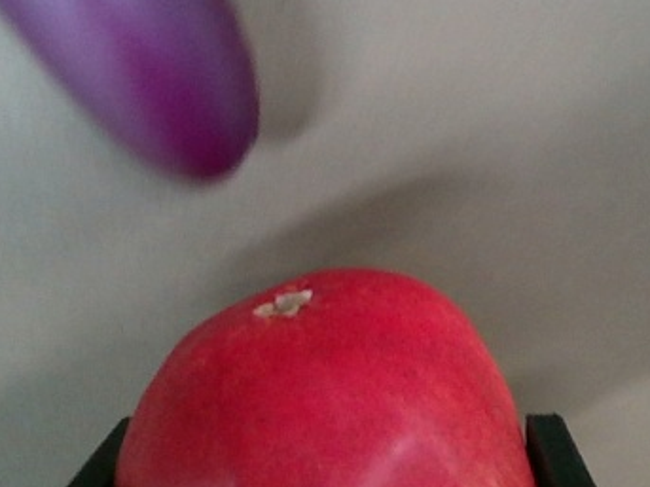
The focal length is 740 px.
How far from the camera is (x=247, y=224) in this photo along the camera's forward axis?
0.179 metres

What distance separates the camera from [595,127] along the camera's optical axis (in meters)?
0.165

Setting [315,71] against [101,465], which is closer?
[101,465]

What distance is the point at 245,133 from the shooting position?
142 mm

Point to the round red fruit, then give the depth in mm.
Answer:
(332, 461), 106 mm

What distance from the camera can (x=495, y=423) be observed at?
12.0cm

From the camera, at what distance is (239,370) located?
0.386 feet

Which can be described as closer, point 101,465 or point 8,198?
point 101,465

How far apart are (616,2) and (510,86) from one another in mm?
29

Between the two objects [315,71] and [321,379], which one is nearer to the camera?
[321,379]

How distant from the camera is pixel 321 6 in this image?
0.158m

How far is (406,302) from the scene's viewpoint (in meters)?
0.128

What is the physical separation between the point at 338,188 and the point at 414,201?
18 millimetres

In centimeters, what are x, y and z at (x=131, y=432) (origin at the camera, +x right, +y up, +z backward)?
(-3.2, -3.1, -12.9)

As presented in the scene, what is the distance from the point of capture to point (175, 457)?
0.115 meters

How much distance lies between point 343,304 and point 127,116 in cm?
5.0

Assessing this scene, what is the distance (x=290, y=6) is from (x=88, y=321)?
9.4 cm

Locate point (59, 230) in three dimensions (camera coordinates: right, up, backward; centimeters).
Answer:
(-6.3, 0.4, -18.2)
